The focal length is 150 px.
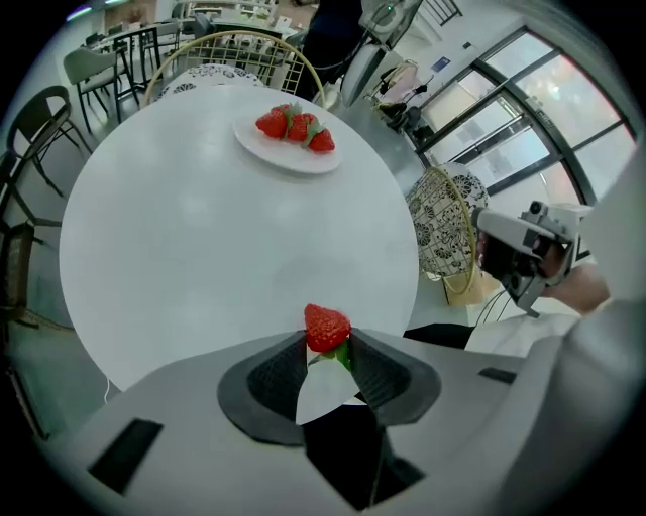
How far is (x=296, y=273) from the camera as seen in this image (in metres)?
0.128

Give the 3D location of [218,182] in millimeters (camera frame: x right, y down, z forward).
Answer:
(-97, -68, 114)

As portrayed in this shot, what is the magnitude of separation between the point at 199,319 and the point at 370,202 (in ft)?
0.777

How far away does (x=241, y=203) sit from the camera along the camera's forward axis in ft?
0.396

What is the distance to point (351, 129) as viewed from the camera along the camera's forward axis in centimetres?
27.4

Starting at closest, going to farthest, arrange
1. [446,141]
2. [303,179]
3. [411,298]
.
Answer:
[303,179]
[411,298]
[446,141]

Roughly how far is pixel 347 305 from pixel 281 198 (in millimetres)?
124

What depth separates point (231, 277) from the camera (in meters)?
0.102

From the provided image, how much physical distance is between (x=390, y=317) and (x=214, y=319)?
0.575ft

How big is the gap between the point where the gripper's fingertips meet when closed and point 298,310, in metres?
0.033

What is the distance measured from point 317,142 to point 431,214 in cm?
47.9

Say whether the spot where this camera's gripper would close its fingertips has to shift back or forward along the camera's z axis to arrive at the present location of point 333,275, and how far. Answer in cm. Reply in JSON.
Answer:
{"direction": "forward", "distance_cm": 3.5}

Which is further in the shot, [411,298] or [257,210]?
[411,298]

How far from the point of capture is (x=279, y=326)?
108mm

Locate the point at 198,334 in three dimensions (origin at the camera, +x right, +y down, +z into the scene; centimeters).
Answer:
(-8.7, 5.2, 7.9)

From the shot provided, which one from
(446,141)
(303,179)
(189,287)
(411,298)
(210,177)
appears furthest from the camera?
(446,141)

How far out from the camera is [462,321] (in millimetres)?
1779

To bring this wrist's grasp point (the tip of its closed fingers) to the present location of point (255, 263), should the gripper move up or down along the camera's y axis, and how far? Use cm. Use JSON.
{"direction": "up", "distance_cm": 4.9}

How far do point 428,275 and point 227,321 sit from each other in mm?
660

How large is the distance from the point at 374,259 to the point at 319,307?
3.76 inches

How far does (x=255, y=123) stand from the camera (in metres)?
0.133

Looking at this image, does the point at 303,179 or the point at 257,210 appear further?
the point at 303,179

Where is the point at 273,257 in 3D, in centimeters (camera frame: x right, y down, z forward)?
(-4.3, 0.0, 12.2)

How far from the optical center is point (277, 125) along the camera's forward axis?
0.459 ft

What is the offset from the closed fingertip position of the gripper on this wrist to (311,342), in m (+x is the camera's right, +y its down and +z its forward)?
(-0.019, 0.011, -0.003)

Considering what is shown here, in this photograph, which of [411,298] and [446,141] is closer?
[411,298]

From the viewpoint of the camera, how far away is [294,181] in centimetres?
15.5
